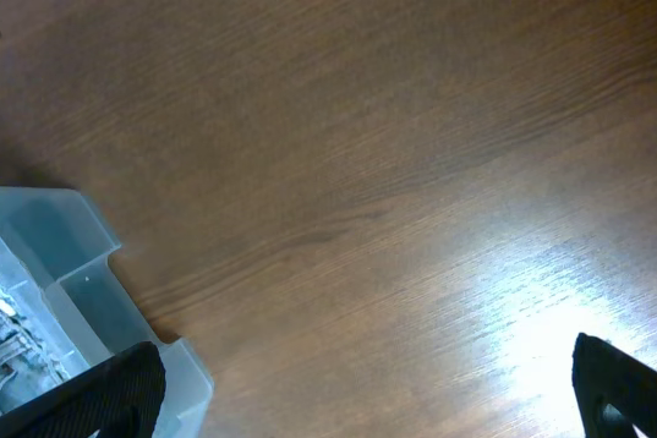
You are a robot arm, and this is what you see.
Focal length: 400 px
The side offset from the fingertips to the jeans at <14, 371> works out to 24.2 cm left.
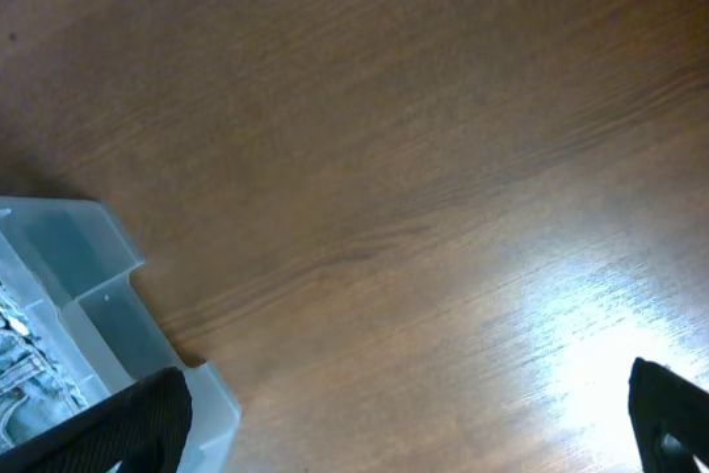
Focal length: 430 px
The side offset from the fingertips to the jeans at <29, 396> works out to 24.1 cm left.
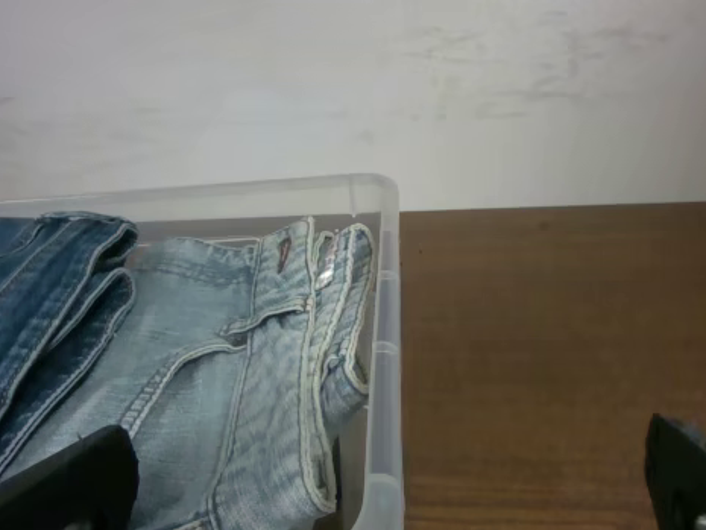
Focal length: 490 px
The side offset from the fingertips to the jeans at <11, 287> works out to 19.5 cm left.
